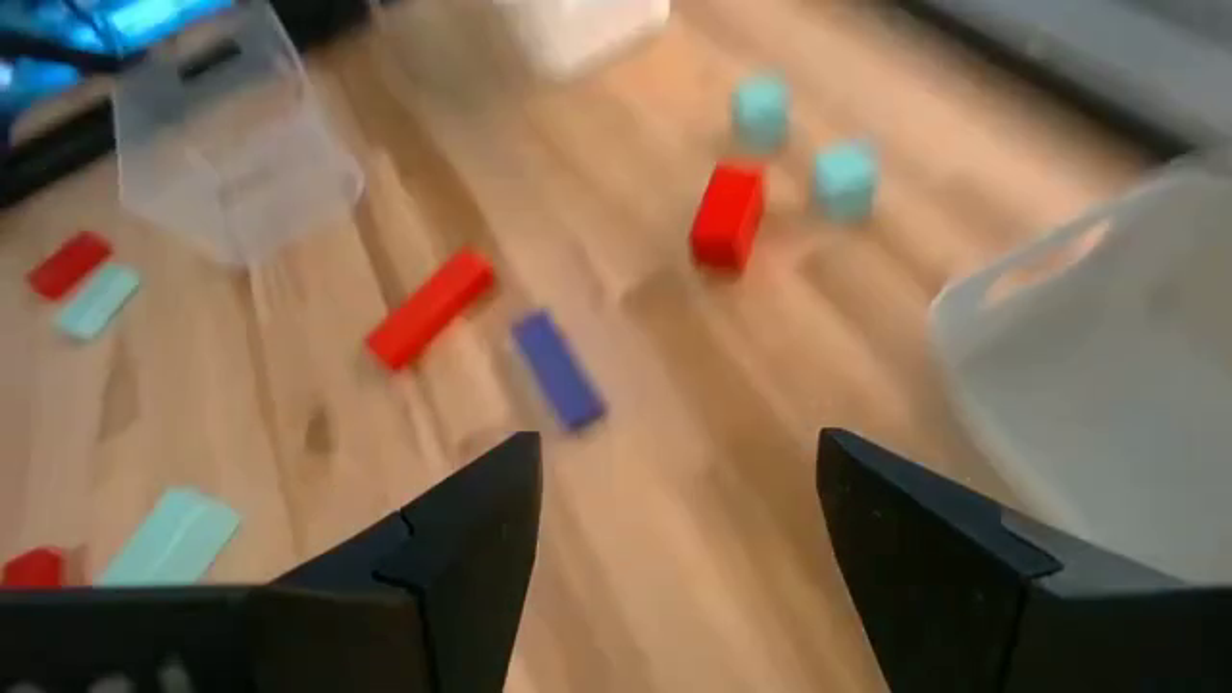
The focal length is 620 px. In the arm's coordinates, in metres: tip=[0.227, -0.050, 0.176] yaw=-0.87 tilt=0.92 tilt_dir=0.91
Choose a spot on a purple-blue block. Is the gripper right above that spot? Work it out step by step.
Purple-blue block: at (566, 385)
Going straight down, the gripper lands at: (771, 611)
Gap right in the picture ≈ -0.094 m
Gap up in the picture ≈ 0.115 m
Picture right, in the arm's axes = (cos(yaw), sin(yaw)) = (cos(-0.87), sin(-0.87)) = (0.645, -0.764)
Picture up, in the arm's axes = (-sin(yaw), cos(yaw)) = (0.764, 0.645)
Move = gap right · picture right + gap up · picture up = -0.094 · (0.645, -0.764) + 0.115 · (0.764, 0.645) = (0.027, 0.146) m
Target = tip + move = (0.227, -0.050) + (0.027, 0.146) = (0.254, 0.096) m
Distance to move = √(0.027² + 0.146²) = 0.148 m
Lined up (within 0.02 m)? 0.148 ≥ 0.02, so no
